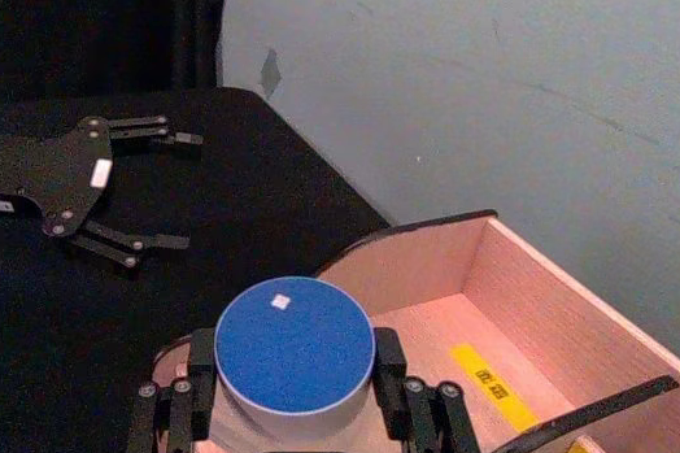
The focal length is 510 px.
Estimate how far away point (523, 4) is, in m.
0.336
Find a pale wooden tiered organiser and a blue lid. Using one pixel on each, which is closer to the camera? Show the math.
Pale wooden tiered organiser: at (457, 281), depth: about 29.4 cm
Blue lid: at (295, 339), depth: about 14.9 cm
Compare the depths: 14.9 < 29.4
Closer to the camera: blue lid
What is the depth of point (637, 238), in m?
0.292
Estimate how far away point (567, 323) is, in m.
0.235
